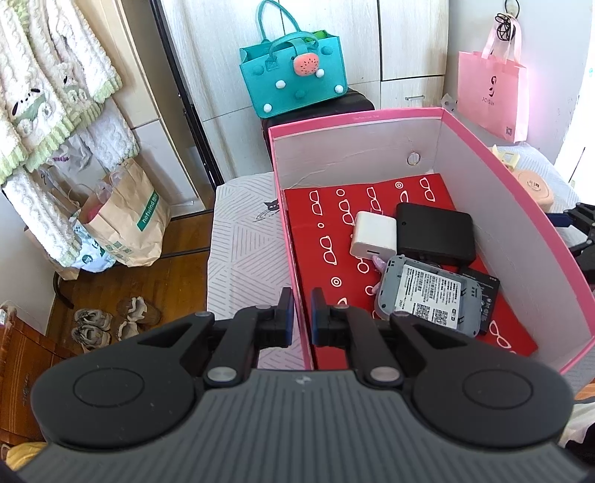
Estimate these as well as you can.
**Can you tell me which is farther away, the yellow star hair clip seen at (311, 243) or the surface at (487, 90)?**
I can't see the yellow star hair clip here.

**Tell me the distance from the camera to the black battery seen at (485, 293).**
Roughly 219 millimetres.

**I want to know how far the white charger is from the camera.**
It's roughly 250 millimetres from the lens.

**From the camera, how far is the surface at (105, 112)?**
Estimated at 752 millimetres.

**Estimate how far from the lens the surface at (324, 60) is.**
Approximately 686 millimetres.

